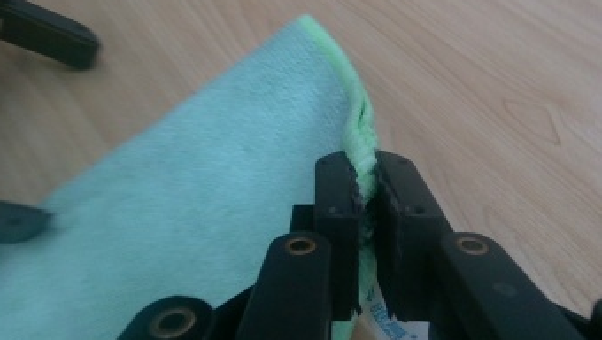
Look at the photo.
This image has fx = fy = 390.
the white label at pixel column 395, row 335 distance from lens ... 11.5 centimeters.
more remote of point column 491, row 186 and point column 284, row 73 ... Point column 284, row 73.
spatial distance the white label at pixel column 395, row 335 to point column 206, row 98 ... 13.8 centimeters.
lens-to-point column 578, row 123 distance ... 16.8 centimeters.
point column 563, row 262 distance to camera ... 14.3 centimeters.
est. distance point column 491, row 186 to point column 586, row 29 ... 11.2 centimeters.
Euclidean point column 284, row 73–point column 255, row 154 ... 4.5 centimeters.
